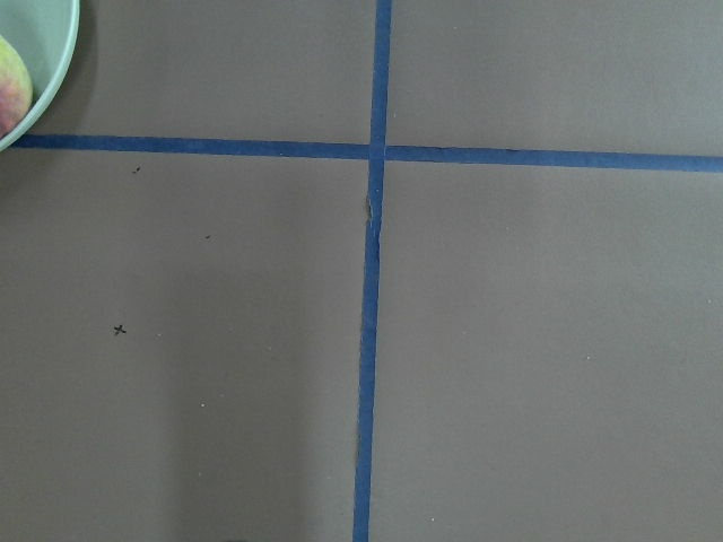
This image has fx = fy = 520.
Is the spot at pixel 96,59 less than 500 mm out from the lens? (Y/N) Y
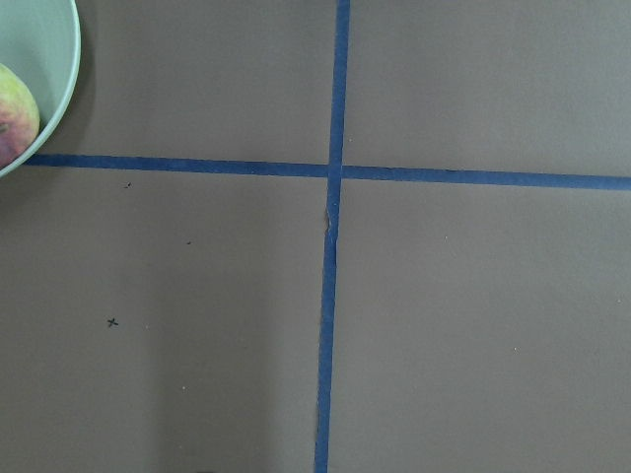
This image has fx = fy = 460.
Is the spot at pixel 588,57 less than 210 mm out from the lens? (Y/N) N
